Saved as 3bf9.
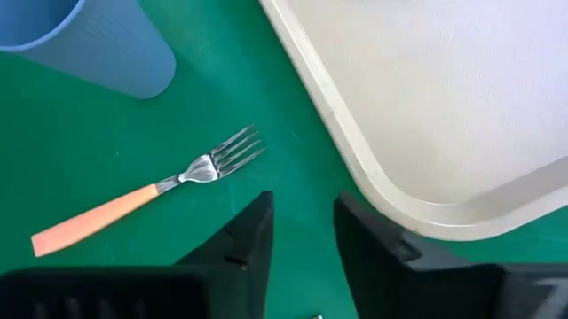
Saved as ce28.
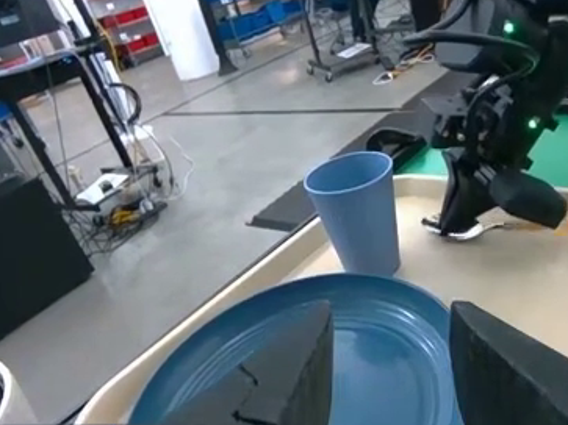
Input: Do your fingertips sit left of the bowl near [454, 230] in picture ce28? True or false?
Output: true
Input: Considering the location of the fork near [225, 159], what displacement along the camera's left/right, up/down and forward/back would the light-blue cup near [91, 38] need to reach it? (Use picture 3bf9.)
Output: right: 2.4 inches, down: 2.6 inches and forward: 2.9 inches
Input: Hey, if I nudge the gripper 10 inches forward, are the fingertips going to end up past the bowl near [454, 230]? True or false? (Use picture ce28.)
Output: false
